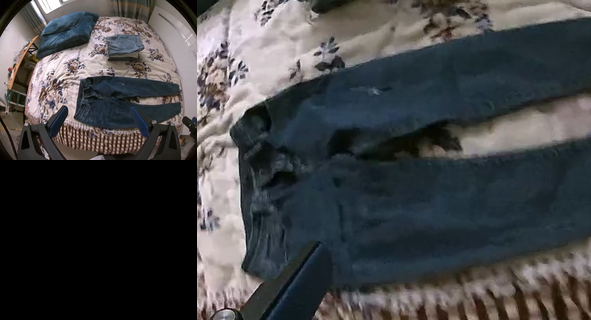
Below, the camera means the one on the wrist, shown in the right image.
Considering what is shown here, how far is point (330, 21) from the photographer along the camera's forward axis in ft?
2.08

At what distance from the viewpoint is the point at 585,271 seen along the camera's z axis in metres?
0.40

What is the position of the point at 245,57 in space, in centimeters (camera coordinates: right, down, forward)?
(-34.0, -21.6, 70.2)

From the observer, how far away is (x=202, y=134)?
702 millimetres

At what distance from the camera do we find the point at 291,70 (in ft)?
2.11

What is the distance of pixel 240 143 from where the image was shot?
0.63 meters

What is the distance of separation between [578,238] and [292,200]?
452 millimetres

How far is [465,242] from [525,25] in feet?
1.13

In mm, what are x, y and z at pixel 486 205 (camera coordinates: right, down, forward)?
(127, 64, 465)

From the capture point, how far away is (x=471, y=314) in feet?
1.48

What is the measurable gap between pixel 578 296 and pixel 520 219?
0.456 feet

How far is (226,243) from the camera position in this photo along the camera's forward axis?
2.059 feet

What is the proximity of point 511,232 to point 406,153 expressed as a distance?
0.635 feet

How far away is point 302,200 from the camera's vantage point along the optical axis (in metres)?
0.57

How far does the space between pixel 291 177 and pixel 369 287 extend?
0.23 metres

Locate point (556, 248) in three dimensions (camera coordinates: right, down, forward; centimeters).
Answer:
(21.5, 12.4, 42.1)

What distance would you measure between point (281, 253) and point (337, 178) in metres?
0.17

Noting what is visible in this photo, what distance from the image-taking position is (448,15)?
21.28 inches

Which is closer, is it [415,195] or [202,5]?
[415,195]

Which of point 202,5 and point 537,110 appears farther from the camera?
point 202,5
